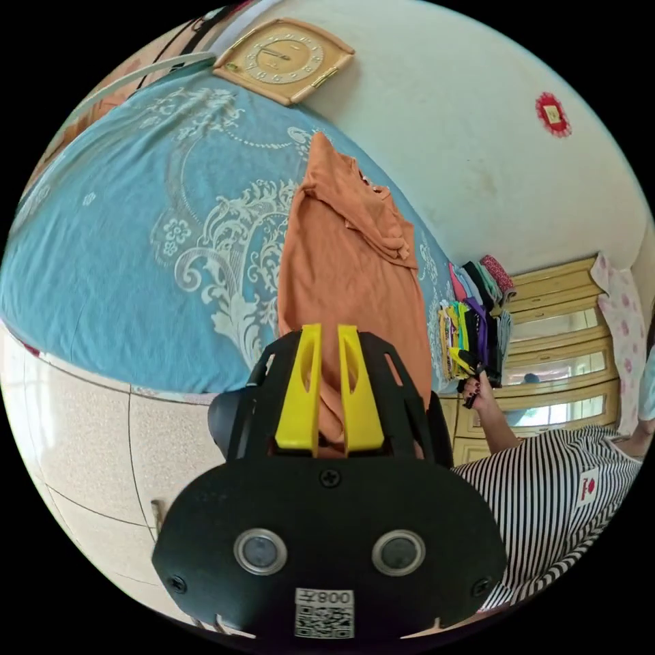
Question: From the camera's point of view, which is nearer: pixel (230,348) or pixel (287,241)?
Answer: That would be pixel (230,348).

Question: Is pixel (222,342) nearer than 17 cm to the camera or not? Return a boolean.
Answer: false

Question: I'd like to know which is nearer the camera: pixel (208,353) or pixel (490,256).
Answer: The nearer one is pixel (208,353).

Question: Checking: how far is pixel (208,353) from pixel (190,411)?
Answer: Just about 71.2 cm.

Question: Compute the norm of the vector from pixel (490,256) to pixel (287,241).
Answer: Somewhere around 191.9 cm.

Question: Where along the depth axis is pixel (190,411), counting from the camera?
Answer: 68.2 cm or so.

